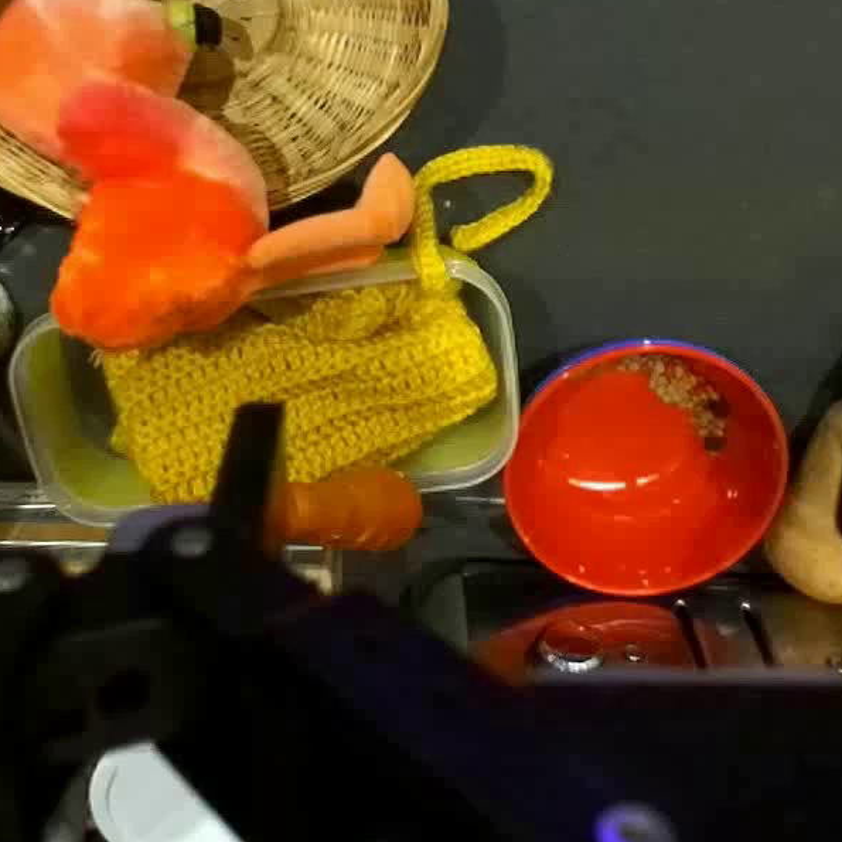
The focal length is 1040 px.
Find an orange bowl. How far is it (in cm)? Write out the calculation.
Position in the image: (637, 510)
Opposite edges: (519, 429), (776, 510)
Span in the image = √((776 - 519)² + (510 - 429)²) = 269 px
True span ≈ 13.7 cm
Distance = focal length · true span / span in the image = 1040 · 13.7 / 269 = 53.0 cm
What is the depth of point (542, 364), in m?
0.554
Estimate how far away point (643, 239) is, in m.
0.527
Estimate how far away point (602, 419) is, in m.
0.553
